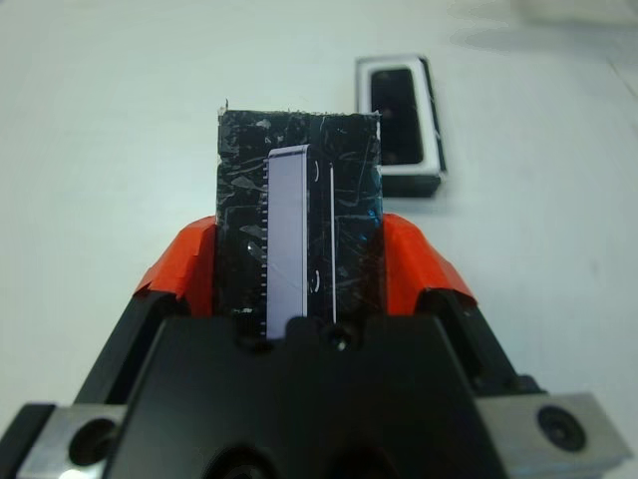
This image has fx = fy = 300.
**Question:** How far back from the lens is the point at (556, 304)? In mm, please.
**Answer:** Roughly 142 millimetres

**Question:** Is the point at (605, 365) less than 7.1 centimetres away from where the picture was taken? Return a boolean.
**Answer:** False

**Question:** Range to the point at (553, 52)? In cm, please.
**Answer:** Roughly 22.1 centimetres

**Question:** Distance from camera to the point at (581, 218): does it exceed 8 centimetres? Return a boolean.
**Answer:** True

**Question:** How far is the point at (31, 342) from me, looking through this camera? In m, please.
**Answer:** Roughly 0.164 metres

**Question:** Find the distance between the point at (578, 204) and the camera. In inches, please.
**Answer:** Roughly 6.4 inches

